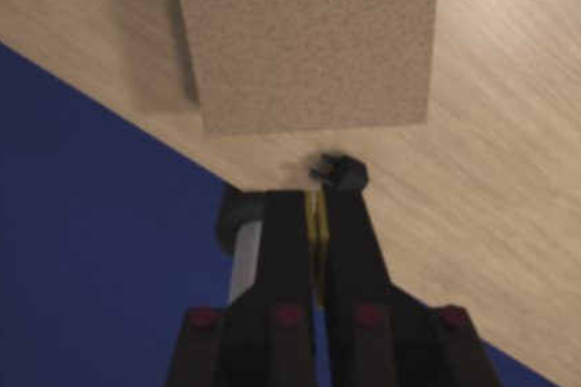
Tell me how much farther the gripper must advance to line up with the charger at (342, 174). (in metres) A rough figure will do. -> Around 0.28 metres
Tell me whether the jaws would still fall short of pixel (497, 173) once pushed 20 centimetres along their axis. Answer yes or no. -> Yes
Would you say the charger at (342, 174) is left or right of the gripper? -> Right
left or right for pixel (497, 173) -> Right
